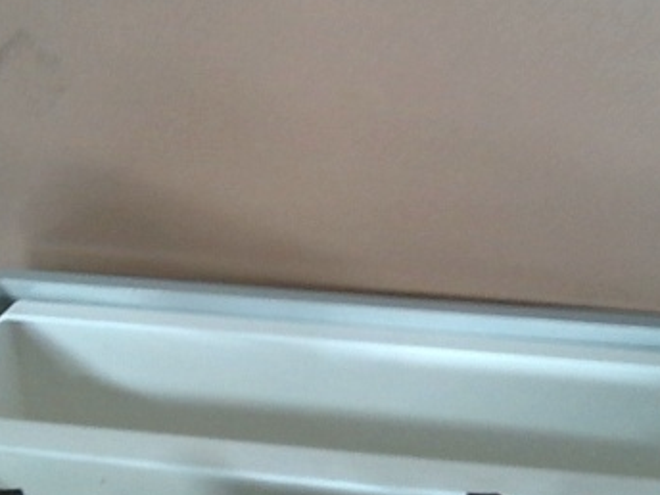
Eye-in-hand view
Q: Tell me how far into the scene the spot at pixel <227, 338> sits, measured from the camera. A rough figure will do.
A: Looks like 10 inches.
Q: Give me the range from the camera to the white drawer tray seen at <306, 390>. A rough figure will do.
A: Maybe 10 inches.
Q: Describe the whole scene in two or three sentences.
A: A plain brownish-tan surface fills the upper part of the view, with a soft shadow on its left side. Below it is a pale, off-white recessed structure, like a tray or open drawer, with a grey strip running along its far edge. The image is slightly blurry, and small dark shapes show at the bottom edge.
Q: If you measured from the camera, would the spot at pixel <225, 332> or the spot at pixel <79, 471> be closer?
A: The spot at pixel <79, 471> is closer.
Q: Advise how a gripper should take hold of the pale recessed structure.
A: Gently grip its near rim.
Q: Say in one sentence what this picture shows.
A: The picture shows a close, slightly blurry view of an off-white tray-like or drawer-like recess beside a plain tan surface.
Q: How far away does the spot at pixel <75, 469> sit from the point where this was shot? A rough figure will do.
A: 7 inches.
